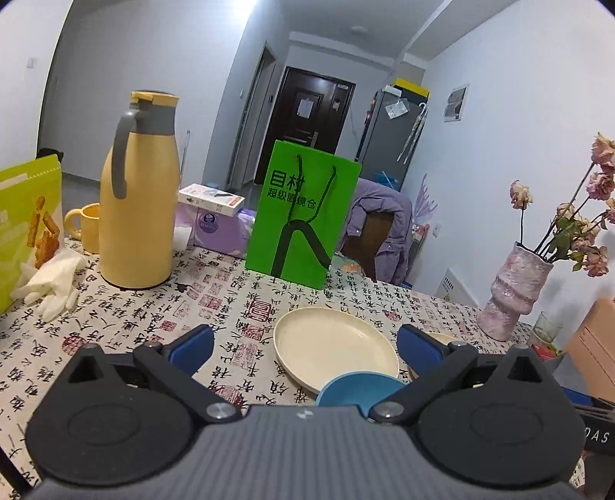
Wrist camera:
Operator: Who is nearer to the camera, pixel (200, 120) or pixel (164, 99)? Tell me briefly.
Robot: I'd say pixel (164, 99).
Operator: Who is nearer to the camera, pixel (189, 106) or pixel (386, 49)? Tell me briefly.
Robot: I'd say pixel (189, 106).
Operator: Who is nearer to the camera, pixel (75, 130) or pixel (187, 232)? Tell me briefly.
Robot: I'd say pixel (187, 232).
Operator: How far off is pixel (176, 131) from whoever took this picture? I need it in m. Tell me briefly.
Robot: Its depth is about 2.49 metres.
Operator: Using depth, how far is pixel (164, 99) from pixel (386, 49)? I need it in m. Tell me briefly.
Robot: It's about 4.38 metres.
